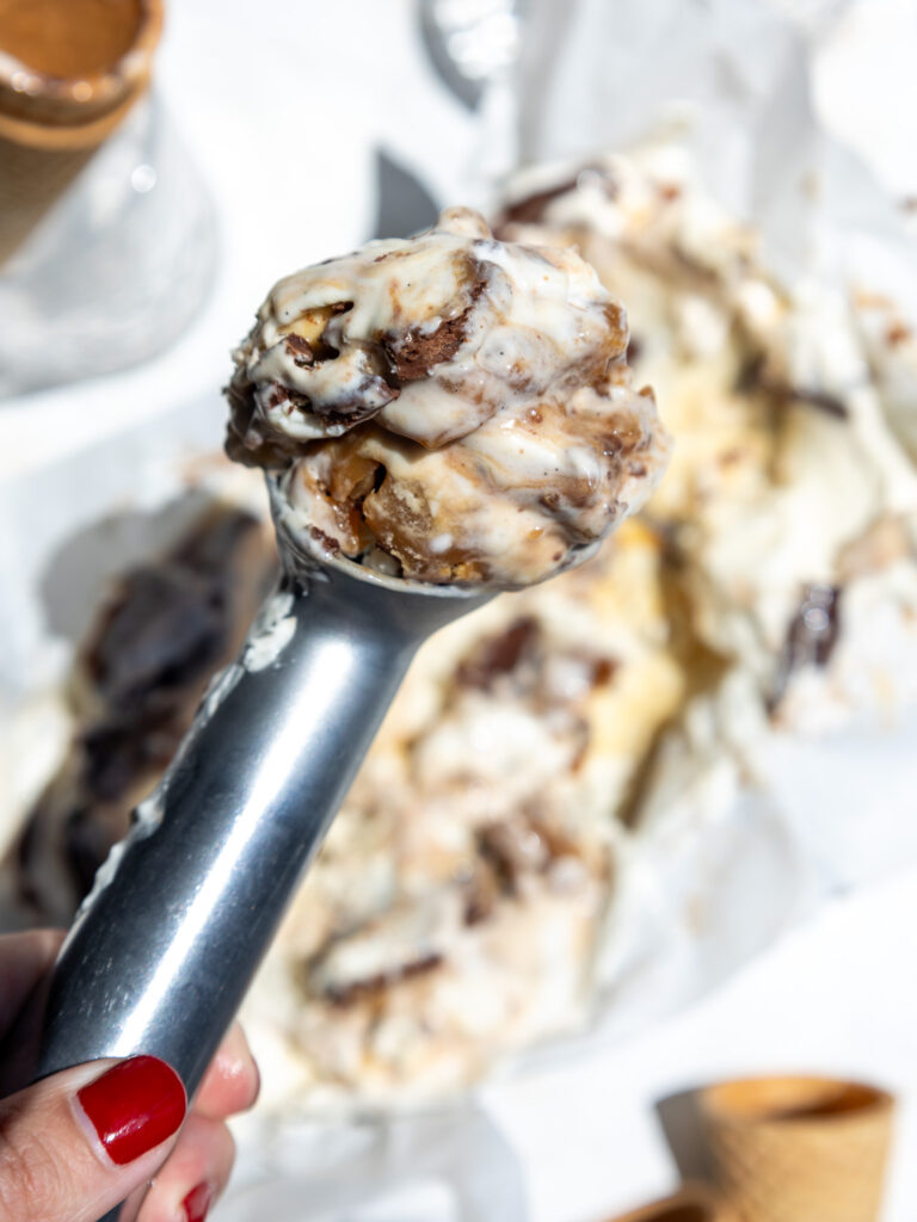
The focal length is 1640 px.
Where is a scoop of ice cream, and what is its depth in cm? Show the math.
Position in the image: (448, 409)
Endpoints: (235, 372), (664, 446)
Size in the image = sqrt((664 - 235)**2 + (446 - 372)**2) = 435 px
True size ~ 5.9 cm
Depth = focal length * true size / size in the image = 1640 * 5.9 / 435 = 22.2 cm
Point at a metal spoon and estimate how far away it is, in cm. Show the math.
Position in the image: (237, 818)
Endpoints: (41, 1077), (383, 578)
Size in the image = sqrt((383 - 41)**2 + (1077 - 578)**2) = 605 px
True size ~ 8.7 cm
Depth = focal length * true size / size in the image = 1640 * 8.7 / 605 = 23.6 cm
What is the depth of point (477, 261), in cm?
21.4
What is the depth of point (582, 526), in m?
0.226
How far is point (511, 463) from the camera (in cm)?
22.1
